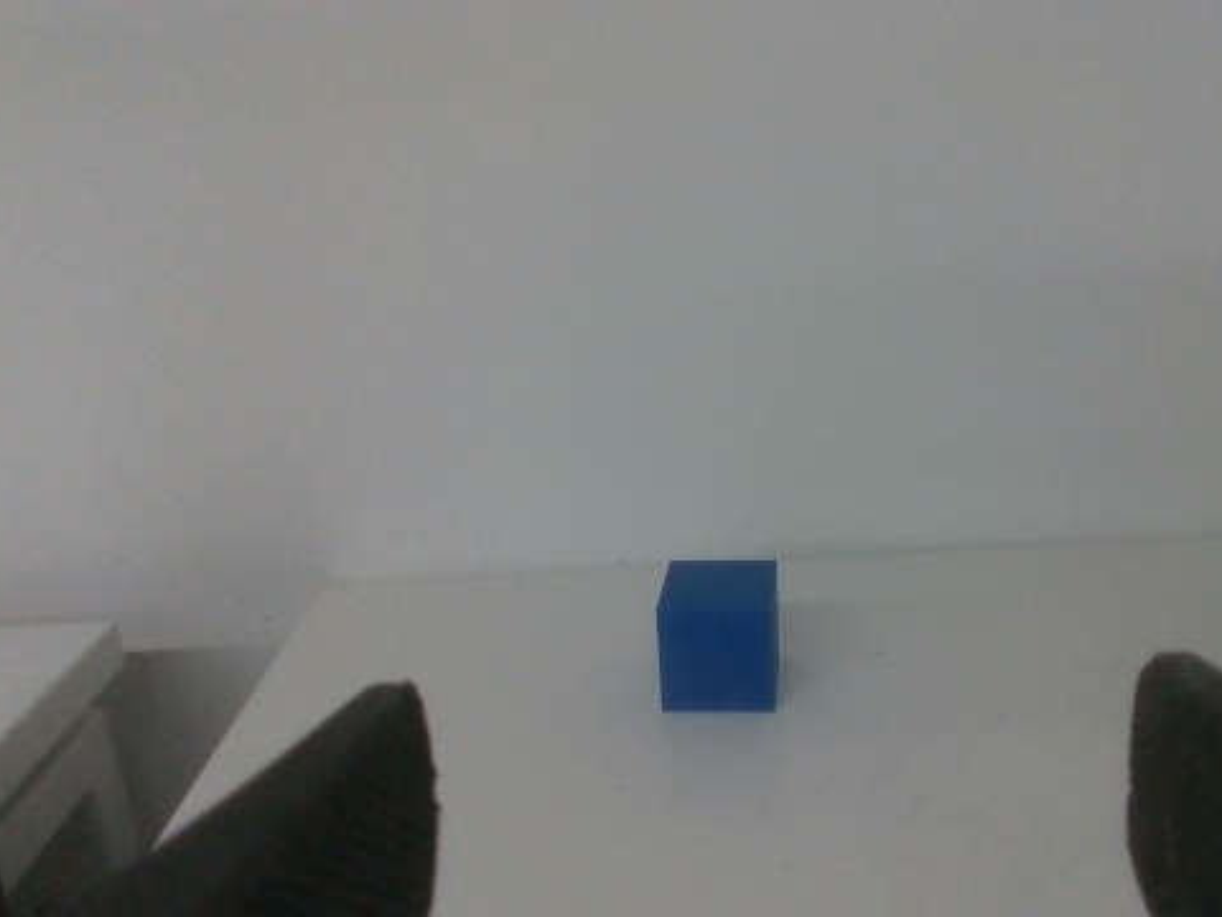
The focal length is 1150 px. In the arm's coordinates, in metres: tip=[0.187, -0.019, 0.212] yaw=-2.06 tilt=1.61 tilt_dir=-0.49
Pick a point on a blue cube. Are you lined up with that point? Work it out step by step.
Blue cube: pixel (719, 635)
Spot straight below the gripper: below the picture
Offset right in the picture: about -0.021 m
Offset up in the picture: about 0.348 m
Picture right, in the arm's axes = (cos(yaw), sin(yaw)) = (cos(-2.06), sin(-2.06)) = (-0.470, -0.883)
Picture up, in the arm's axes = (-sin(yaw), cos(yaw)) = (0.883, -0.470)
Move = offset right * picture right + offset up * picture up = -0.021 * (-0.470, -0.883) + 0.348 * (0.883, -0.470) = (0.317, -0.145) m
Target = tip + move = (0.187, -0.019) + (0.317, -0.145) = (0.504, -0.164) m
Distance to move = sqrt(0.317^2 + (-0.145)^2) = 0.349 m
Lined up (within 0.02 m)? 0.349 >= 0.02, so no
